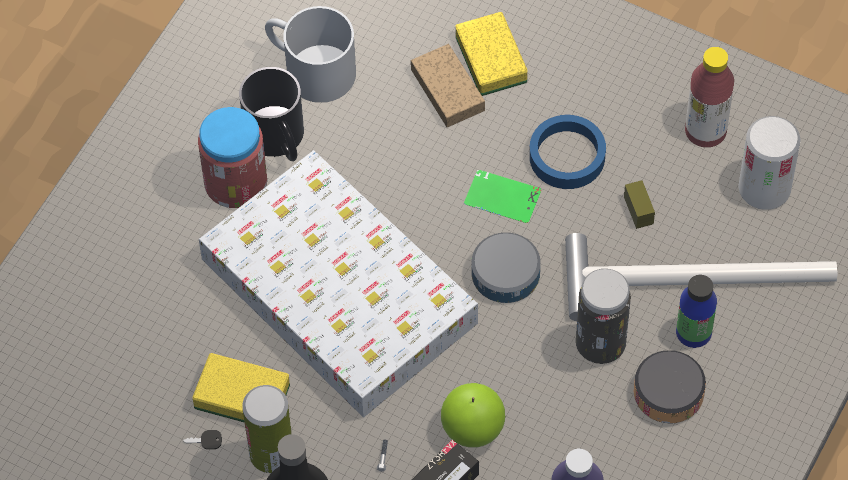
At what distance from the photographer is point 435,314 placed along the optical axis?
3468 millimetres

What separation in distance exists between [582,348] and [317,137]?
0.46 m

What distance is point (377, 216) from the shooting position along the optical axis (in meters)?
3.54

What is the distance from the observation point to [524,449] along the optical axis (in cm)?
343.4

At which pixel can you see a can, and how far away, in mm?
[505,267], 3520 mm

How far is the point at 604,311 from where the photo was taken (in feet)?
11.07

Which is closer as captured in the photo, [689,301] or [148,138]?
[689,301]

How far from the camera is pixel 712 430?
3444 millimetres

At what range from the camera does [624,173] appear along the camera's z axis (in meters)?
3.63

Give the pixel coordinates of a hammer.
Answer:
[689,271]

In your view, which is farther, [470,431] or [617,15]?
[617,15]

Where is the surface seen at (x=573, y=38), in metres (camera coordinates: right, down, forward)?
(0.194, -0.262, 3.731)

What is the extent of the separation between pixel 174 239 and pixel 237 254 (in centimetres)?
11.2

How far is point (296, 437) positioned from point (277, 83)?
66.6 cm

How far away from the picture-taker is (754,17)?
456.0cm

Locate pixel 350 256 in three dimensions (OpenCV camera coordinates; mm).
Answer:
(-90, 20, 3510)

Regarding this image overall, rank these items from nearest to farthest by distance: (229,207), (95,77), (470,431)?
(470,431), (229,207), (95,77)

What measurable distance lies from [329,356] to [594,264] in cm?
36.3

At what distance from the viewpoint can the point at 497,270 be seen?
3518 mm
